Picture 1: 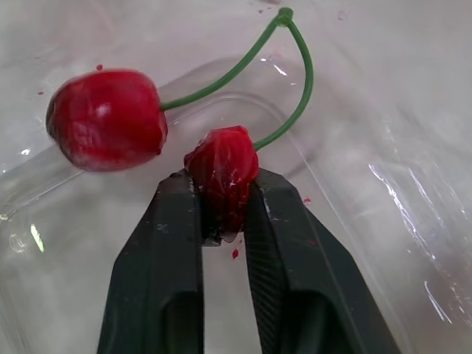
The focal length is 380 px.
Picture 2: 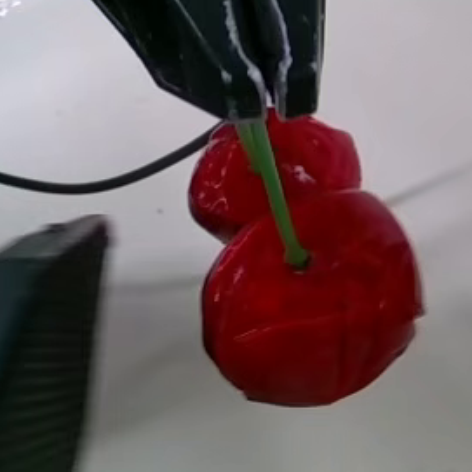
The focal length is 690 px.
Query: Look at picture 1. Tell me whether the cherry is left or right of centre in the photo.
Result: left
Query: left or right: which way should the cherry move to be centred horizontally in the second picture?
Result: left
